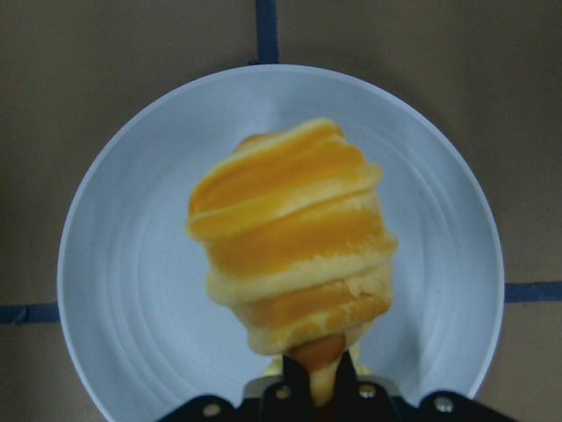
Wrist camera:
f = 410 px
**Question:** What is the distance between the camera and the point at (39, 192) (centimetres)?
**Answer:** 20.9 centimetres.

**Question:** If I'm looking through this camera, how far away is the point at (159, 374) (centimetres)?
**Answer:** 20.6 centimetres.

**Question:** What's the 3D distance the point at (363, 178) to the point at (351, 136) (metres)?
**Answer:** 0.081 metres.

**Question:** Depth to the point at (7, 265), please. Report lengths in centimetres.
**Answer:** 21.3 centimetres.

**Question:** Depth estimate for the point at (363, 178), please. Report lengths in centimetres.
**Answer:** 11.8 centimetres.

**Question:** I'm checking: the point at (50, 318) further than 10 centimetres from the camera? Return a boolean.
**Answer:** True

